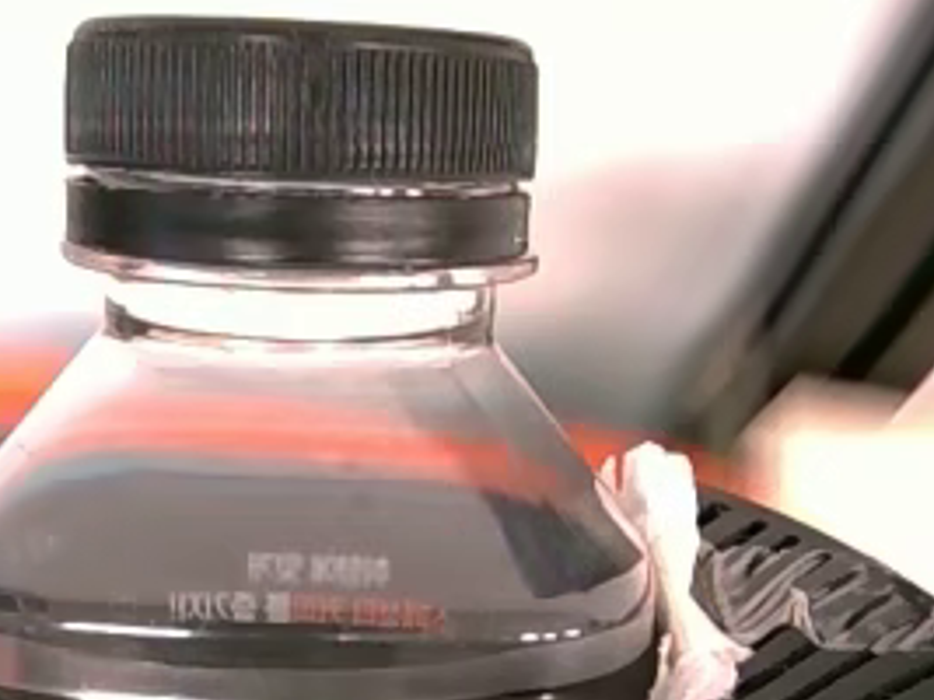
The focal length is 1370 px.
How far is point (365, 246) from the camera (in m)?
0.098
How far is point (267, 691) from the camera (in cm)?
8.8
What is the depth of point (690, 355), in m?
0.429
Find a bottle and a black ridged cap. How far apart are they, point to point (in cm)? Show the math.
Bottle: pixel (274, 677), depth ~ 8.8 cm
Black ridged cap: pixel (166, 96), depth ~ 9.7 cm
Gap across the image ~ 4.1 cm
Depth gap = 9.7 - 8.8 = 0.9 cm
Total distance = sqrt(gap across the image**2 + depth gap**2) = sqrt(4.1**2 + 0.9**2) = 4.2 cm
